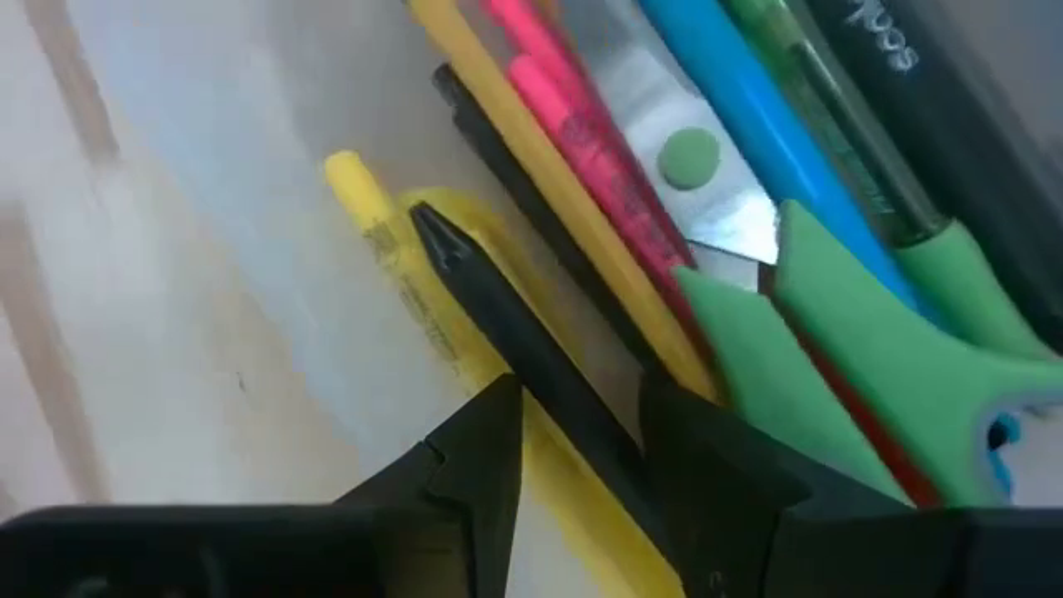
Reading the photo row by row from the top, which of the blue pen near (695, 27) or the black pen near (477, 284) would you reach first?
the blue pen
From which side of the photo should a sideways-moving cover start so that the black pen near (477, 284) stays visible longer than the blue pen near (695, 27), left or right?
right
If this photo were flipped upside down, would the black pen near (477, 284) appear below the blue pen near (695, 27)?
no
